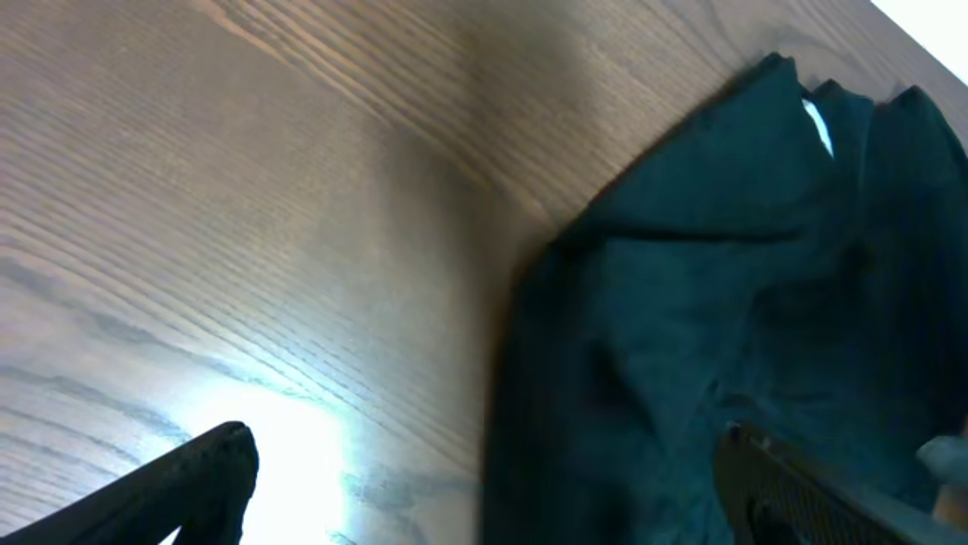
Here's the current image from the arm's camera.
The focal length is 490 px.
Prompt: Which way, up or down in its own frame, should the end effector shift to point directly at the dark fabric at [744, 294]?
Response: down

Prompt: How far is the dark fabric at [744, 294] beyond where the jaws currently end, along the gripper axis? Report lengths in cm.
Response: around 28.8 cm

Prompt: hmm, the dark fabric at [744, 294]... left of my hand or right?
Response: right

